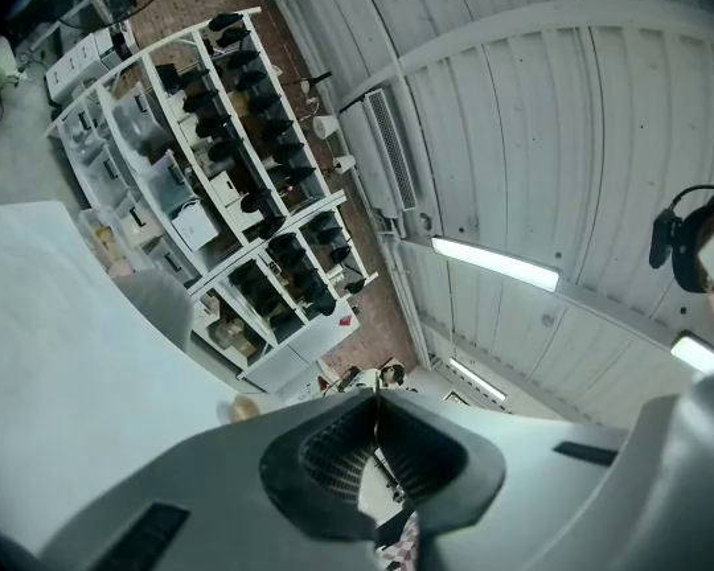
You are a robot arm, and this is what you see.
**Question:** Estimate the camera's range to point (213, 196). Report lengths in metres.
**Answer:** 1.45 m

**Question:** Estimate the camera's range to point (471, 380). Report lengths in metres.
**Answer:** 4.22 m

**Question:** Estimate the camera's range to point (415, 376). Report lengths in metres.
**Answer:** 5.19 m

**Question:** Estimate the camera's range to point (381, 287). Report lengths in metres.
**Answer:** 3.81 m

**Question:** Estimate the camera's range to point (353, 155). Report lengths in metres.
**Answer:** 2.51 m

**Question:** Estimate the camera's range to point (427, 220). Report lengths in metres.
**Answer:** 2.05 m

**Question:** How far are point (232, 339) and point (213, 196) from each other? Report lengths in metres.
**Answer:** 1.45 m

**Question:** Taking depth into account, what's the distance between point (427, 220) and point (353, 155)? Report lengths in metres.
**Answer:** 1.45 m

